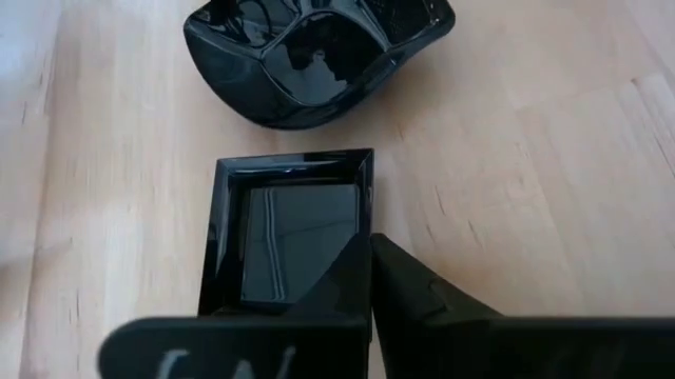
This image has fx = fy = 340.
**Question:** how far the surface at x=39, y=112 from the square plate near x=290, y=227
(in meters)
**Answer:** 0.179 m

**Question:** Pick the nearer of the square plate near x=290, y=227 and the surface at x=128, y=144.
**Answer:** the square plate near x=290, y=227

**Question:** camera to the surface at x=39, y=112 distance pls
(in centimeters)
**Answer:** 19.5 cm

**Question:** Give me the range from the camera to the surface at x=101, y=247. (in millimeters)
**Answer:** 158 mm

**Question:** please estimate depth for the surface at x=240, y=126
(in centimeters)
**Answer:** 15.4 cm

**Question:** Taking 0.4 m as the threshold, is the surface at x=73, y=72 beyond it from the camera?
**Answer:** no

